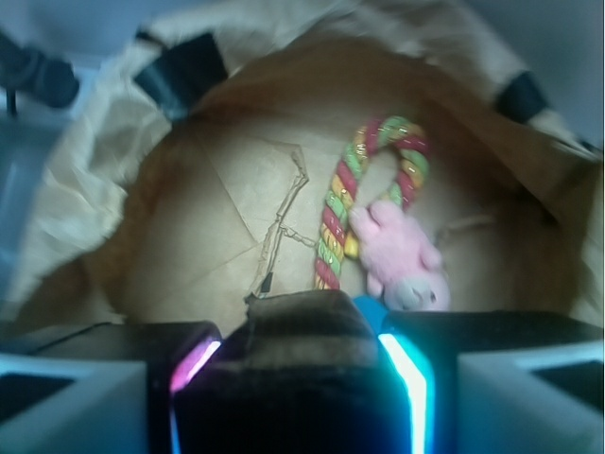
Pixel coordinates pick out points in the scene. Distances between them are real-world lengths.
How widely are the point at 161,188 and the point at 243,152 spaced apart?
0.207ft

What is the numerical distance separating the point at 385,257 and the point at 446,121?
0.09 meters

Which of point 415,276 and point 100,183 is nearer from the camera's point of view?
point 100,183

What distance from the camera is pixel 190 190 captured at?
0.22 meters

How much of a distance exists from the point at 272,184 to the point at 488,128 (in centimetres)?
12.8

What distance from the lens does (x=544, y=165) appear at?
126 millimetres

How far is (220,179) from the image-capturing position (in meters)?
0.21

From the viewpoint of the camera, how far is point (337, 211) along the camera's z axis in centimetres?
19.5

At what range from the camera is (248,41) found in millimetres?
128

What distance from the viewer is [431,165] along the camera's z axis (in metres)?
0.20

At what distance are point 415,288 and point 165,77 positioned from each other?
6.18 inches

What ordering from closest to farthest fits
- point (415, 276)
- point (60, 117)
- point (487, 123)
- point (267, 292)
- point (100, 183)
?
1. point (100, 183)
2. point (487, 123)
3. point (415, 276)
4. point (267, 292)
5. point (60, 117)

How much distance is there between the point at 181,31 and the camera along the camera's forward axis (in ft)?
0.39

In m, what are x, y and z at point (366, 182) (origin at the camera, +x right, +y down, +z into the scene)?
(0.051, -0.032, 0.202)

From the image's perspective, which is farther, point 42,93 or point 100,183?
point 42,93

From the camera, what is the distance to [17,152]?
287mm

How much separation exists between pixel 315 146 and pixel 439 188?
3.39 inches

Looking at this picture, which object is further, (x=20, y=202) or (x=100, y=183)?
(x=20, y=202)

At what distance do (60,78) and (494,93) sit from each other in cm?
30.1

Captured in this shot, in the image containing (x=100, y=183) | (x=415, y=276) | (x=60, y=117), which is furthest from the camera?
(x=60, y=117)

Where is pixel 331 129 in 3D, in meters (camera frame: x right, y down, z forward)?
(0.029, -0.069, 0.208)

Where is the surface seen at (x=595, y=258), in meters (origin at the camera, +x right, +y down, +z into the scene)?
(0.107, 0.009, 0.098)

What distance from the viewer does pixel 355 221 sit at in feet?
0.61
